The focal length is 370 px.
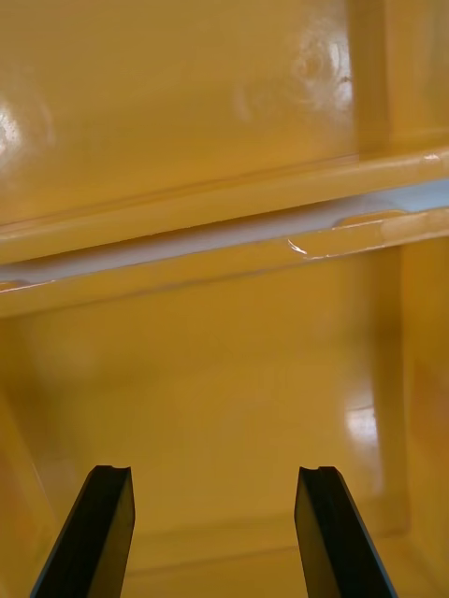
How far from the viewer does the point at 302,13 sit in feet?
0.69

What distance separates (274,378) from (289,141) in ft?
0.55

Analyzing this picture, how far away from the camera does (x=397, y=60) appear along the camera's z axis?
0.713 ft

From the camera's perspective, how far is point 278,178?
18.1cm

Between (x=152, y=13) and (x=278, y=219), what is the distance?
13.8 centimetres

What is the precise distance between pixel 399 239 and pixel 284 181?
7.1cm

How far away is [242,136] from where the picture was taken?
0.23m

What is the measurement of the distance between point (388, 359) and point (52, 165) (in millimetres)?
270

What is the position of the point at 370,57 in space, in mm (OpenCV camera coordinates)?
(92, -145, 218)

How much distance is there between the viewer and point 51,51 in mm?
213

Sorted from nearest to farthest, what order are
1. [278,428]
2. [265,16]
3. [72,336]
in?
[265,16]
[72,336]
[278,428]

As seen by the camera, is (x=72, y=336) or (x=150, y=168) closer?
(x=150, y=168)

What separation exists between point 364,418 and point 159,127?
26.0cm

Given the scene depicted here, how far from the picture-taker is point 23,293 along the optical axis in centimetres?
19.1

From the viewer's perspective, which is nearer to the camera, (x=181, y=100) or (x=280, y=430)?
(x=181, y=100)

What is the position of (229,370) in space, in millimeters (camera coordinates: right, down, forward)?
(10, 53, 275)

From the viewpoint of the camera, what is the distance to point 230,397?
28.1cm

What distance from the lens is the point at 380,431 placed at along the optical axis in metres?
0.29

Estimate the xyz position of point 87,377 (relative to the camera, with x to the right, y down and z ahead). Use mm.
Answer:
(-96, 58, 273)

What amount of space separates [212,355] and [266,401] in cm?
5.7

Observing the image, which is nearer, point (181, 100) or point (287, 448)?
point (181, 100)

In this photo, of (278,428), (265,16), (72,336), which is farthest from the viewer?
(278,428)

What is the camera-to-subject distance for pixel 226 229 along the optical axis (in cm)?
22.7
